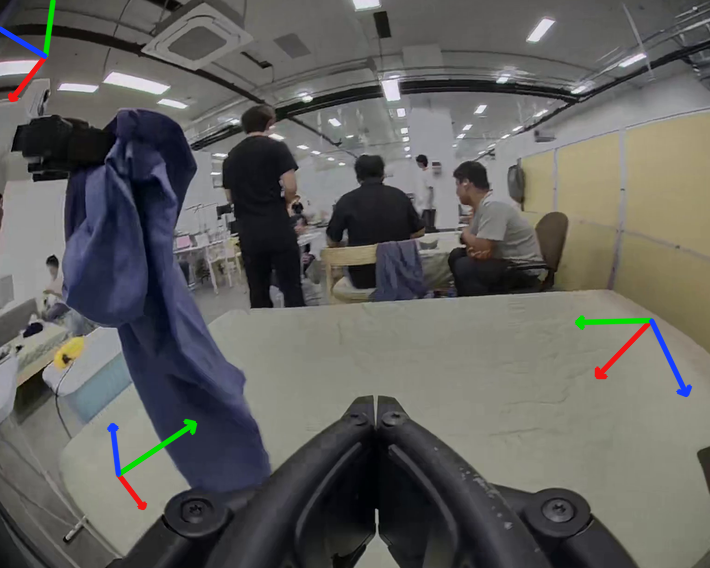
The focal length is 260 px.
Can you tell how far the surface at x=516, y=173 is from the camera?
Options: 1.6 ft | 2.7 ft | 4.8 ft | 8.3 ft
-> 8.3 ft
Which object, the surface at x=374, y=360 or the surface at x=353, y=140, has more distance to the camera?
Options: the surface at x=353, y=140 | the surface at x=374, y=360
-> the surface at x=353, y=140
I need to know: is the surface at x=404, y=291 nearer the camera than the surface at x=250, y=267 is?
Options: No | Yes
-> Yes
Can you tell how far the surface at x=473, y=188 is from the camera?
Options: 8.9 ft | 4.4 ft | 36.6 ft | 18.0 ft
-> 4.4 ft
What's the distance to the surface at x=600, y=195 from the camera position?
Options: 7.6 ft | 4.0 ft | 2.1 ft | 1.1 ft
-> 4.0 ft
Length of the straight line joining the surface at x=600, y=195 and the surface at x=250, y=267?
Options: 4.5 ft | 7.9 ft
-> 7.9 ft
